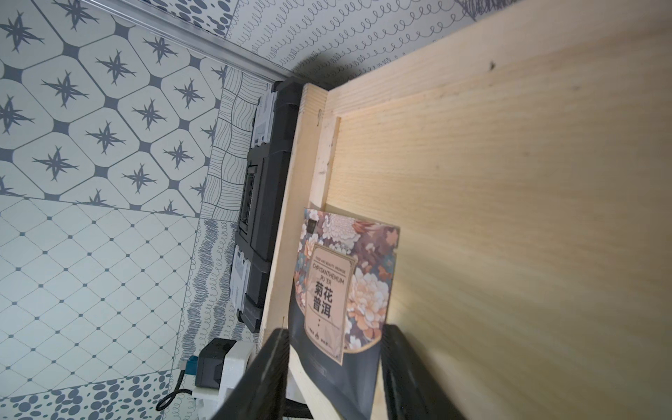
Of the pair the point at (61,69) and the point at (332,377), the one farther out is the point at (61,69).
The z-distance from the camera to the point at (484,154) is 8 cm.
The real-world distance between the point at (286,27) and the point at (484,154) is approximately 39 cm.
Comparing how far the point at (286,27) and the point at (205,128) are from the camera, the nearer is the point at (286,27).
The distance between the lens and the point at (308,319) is 14 cm.
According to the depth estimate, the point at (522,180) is 7 cm from the camera.
